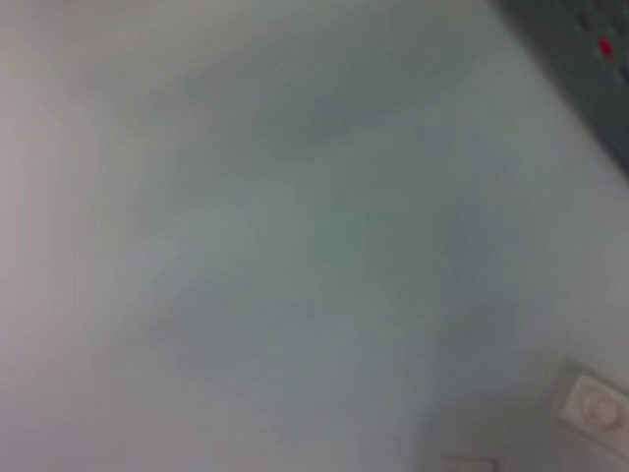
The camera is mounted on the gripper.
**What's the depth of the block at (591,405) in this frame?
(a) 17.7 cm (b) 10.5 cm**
a

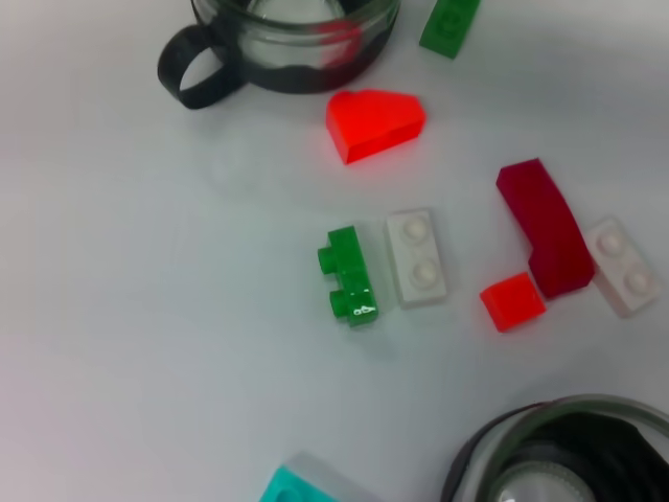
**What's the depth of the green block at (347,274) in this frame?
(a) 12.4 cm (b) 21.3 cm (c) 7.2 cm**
b

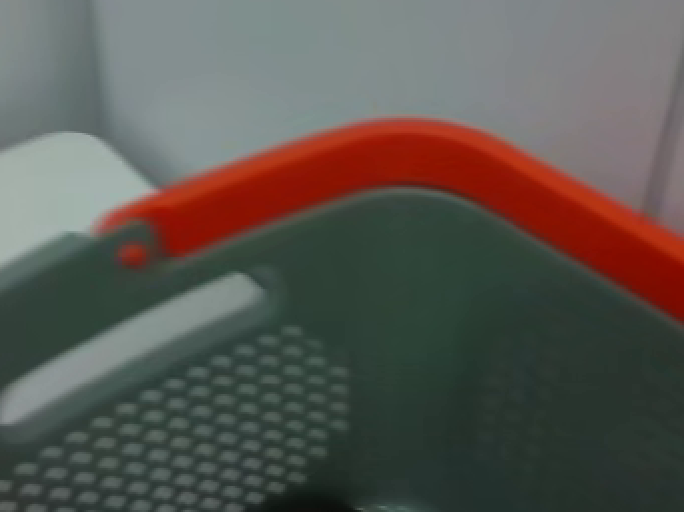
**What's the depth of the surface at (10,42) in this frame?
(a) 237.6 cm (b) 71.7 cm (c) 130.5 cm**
b

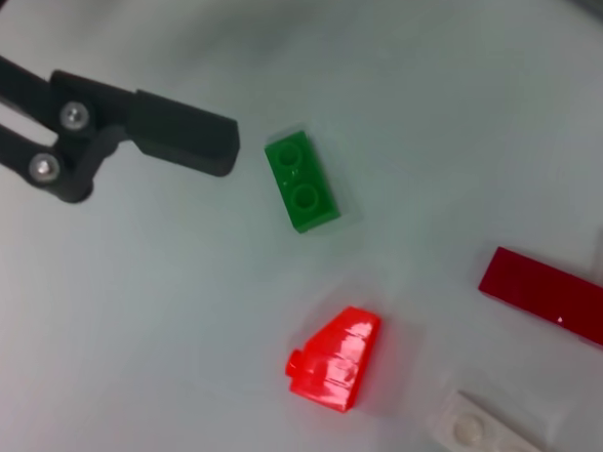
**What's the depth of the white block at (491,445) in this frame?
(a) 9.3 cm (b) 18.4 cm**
b

